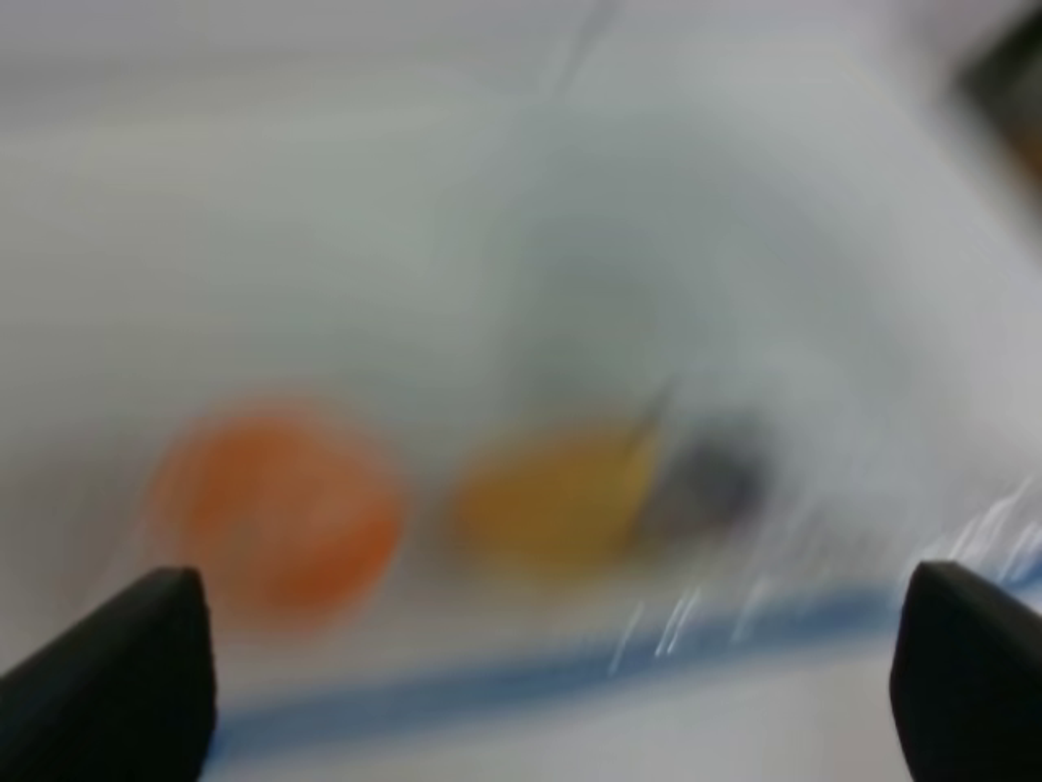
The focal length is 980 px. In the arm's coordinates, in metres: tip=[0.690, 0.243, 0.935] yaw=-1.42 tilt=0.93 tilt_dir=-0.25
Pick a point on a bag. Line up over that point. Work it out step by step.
Bag: pixel (538, 326)
Going straight down, the gripper lands at: (207, 763)
Gap right in the image ≈ 0.112 m
Gap up in the image ≈ 0.173 m
Image right, in the arm's axes = (cos(yaw), sin(yaw)) = (cos(-1.42), sin(-1.42)) = (0.150, -0.989)
Image up, in the arm's axes = (-sin(yaw), cos(yaw)) = (0.989, 0.150)
Move = gap right * image right + gap up * image up = 0.112 * (0.150, -0.989) + 0.173 * (0.989, 0.150) = (0.188, -0.085) m
Goal = tip + move = (0.690, 0.243) + (0.188, -0.085) = (0.878, 0.158) m
Length of the move = sqrt(0.188^2 + (-0.085)^2) = 0.206 m
Lined up before the move (within 0.02 m)? 0.206 >= 0.02, so no
